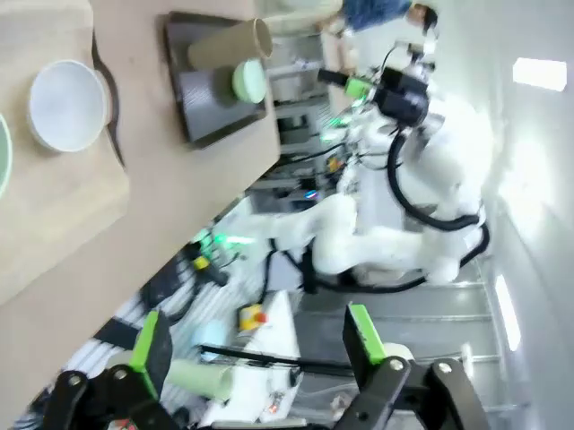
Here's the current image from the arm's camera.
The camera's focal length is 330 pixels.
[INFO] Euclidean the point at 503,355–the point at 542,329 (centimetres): 90.1
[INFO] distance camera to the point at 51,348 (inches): 12.9
